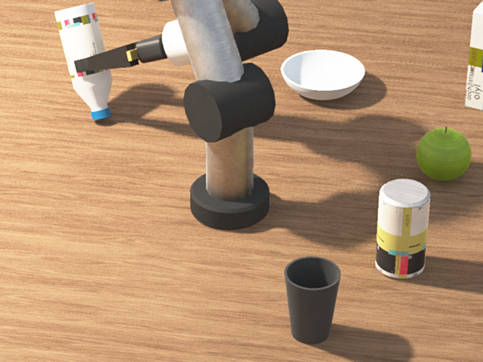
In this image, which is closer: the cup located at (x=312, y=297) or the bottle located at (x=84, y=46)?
the cup
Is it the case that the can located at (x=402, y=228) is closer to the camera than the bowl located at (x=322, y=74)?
yep
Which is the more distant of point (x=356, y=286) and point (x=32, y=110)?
point (x=32, y=110)
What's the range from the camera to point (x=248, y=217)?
212 centimeters
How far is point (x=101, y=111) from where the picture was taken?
235 centimeters
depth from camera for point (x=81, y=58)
232 centimeters
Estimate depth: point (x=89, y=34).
232 centimeters
